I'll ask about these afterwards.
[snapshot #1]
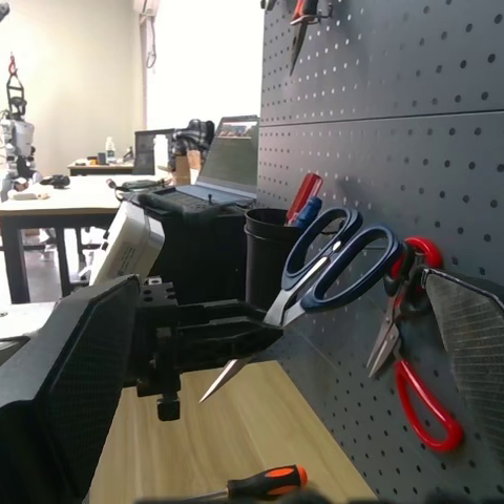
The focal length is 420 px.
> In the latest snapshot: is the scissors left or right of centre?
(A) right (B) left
A
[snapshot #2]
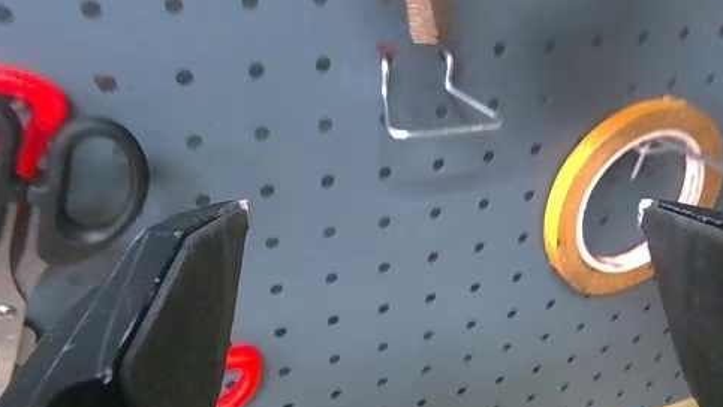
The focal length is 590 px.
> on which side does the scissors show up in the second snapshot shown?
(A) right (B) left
B
